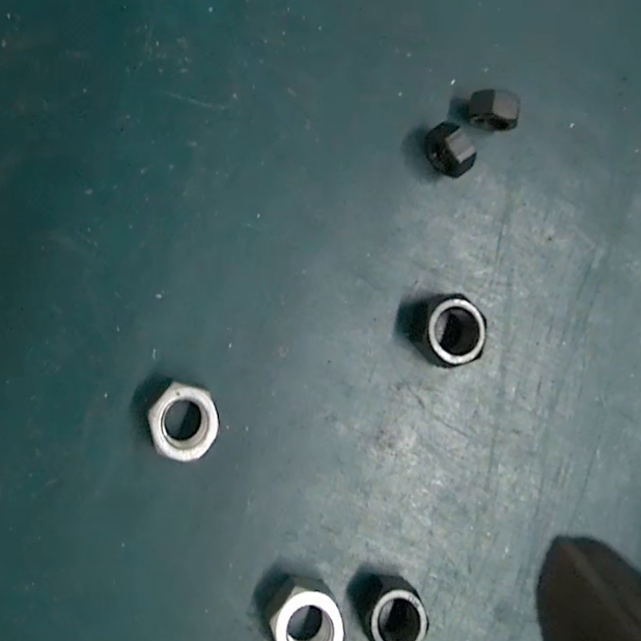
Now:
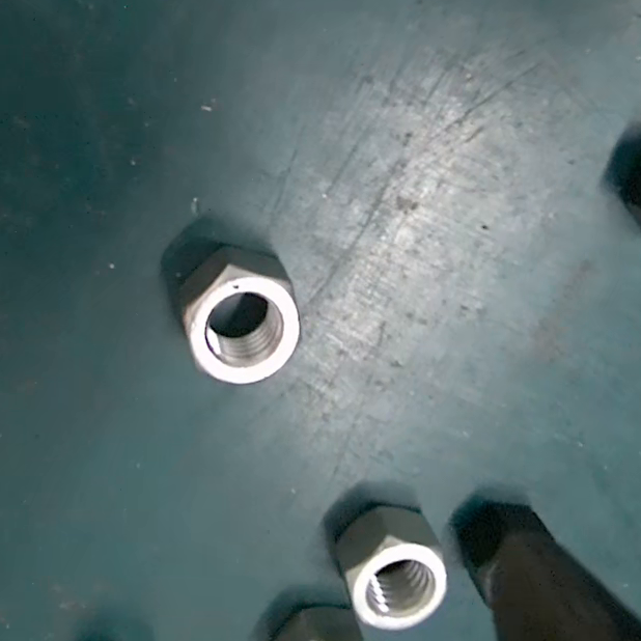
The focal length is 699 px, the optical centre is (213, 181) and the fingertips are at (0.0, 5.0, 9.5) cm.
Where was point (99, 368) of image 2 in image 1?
[97, 469]
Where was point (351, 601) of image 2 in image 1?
out of view
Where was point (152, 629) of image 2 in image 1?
out of view
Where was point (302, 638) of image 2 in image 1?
out of view
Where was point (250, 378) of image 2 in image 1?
[191, 456]
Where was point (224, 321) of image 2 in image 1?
[175, 428]
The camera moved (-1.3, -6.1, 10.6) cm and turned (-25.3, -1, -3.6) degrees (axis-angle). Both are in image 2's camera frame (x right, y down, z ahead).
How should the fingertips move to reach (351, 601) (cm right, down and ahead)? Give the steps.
Same point in image 1: out of view, so can't triangulate
Estimated depth ≈ 16.9 cm
Right of the camera ≈ 3.3 cm
Down from the camera ≈ 9.5 cm
From the fingertips = (right, down, depth) - fingertips = (3.3, 9.5, 16.9) - (0.0, 5.0, 9.5) = (3.3, 4.5, 7.4) cm
Between the fingers? no
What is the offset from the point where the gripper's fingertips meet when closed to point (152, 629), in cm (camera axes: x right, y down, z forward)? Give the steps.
Same point in image 1: out of view, so can't triangulate
Estimated depth ≈ 17.6 cm
Right of the camera ≈ -1.5 cm
Down from the camera ≈ 10.6 cm
From the fingertips = (right, down, depth) - fingertips = (-1.5, 10.6, 17.6) - (0.0, 5.0, 9.5) = (-1.5, 5.6, 8.1) cm
Between the fingers? no
